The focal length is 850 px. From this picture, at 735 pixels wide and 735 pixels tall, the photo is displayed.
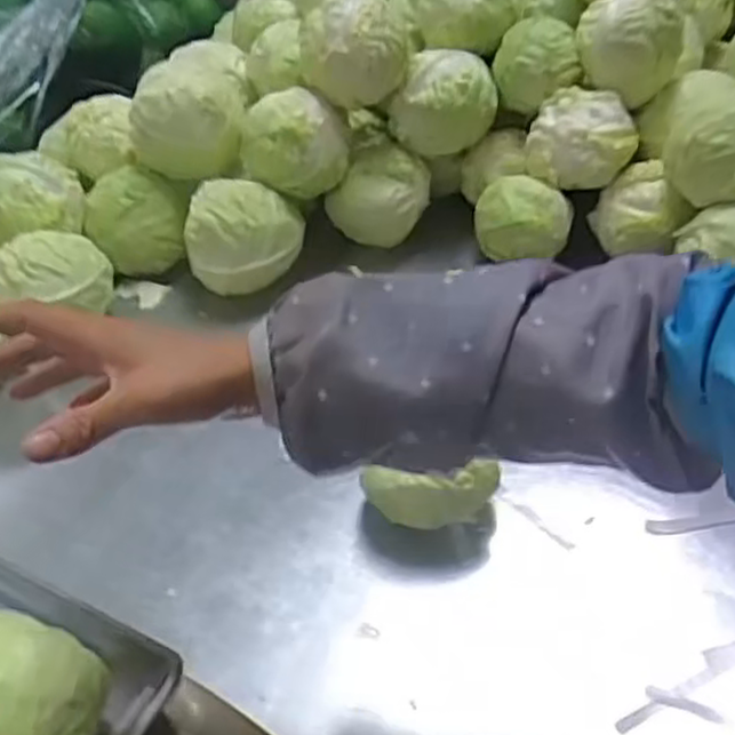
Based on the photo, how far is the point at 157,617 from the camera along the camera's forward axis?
26.21 inches

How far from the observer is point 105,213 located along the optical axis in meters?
0.94

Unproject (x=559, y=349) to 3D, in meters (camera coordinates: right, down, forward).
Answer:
(0.089, -0.008, 0.396)

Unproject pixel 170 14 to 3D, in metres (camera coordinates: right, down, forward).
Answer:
(-0.491, -0.882, 2.128)

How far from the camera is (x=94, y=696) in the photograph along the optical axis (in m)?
0.45

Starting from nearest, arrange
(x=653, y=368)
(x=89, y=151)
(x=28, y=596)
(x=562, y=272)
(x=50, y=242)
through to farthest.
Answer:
1. (x=653, y=368)
2. (x=562, y=272)
3. (x=28, y=596)
4. (x=50, y=242)
5. (x=89, y=151)

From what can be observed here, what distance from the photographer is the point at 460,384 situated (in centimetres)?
39.6

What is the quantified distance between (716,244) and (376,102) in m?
0.41

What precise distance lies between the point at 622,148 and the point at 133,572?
2.054 ft

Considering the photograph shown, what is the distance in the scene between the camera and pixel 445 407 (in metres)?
0.40

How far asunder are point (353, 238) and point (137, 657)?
604 mm

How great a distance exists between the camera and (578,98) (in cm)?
86.7

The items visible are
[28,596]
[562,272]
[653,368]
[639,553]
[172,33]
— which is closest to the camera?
[653,368]

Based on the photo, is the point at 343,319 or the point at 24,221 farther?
the point at 24,221

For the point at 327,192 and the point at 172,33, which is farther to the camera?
the point at 172,33

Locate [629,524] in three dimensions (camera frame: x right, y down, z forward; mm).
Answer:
(210, 126, 684)

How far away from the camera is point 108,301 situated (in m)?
0.93

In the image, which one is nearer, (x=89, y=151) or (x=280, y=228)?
(x=280, y=228)

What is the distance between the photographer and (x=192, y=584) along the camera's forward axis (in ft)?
2.25

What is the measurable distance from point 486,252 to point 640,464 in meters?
0.55

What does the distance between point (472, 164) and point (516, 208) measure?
0.353 ft

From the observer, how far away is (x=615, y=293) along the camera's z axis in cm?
40.3

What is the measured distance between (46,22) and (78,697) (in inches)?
60.21
